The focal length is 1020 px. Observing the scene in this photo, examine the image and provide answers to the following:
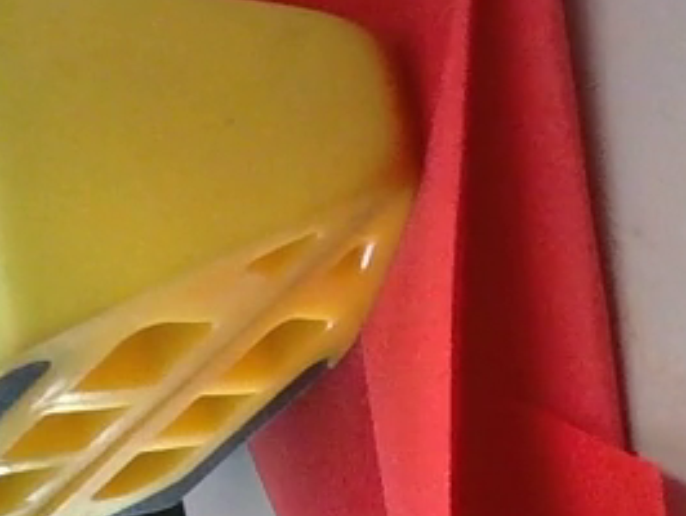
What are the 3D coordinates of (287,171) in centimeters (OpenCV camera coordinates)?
(-0.4, -0.7, 8.6)

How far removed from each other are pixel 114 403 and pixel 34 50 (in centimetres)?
3.1

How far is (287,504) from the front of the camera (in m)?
0.140

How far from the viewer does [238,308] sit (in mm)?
91

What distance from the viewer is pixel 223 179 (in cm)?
8.4

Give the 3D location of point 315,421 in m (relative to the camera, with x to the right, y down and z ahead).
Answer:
(-0.003, 0.021, 0.128)

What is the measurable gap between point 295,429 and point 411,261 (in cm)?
4.7

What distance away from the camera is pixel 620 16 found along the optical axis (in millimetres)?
77

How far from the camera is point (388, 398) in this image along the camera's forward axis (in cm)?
10.2

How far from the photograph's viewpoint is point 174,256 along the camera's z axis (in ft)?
0.266

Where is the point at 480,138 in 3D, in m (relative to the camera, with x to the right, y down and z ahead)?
(0.012, -0.010, 0.085)

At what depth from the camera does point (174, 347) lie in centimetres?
9.2

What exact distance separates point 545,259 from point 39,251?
0.127 ft

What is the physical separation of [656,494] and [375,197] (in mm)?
34

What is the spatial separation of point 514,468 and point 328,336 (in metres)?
0.032

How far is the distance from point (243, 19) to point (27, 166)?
0.86 inches

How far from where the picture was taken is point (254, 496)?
166 mm

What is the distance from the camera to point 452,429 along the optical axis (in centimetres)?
8.8
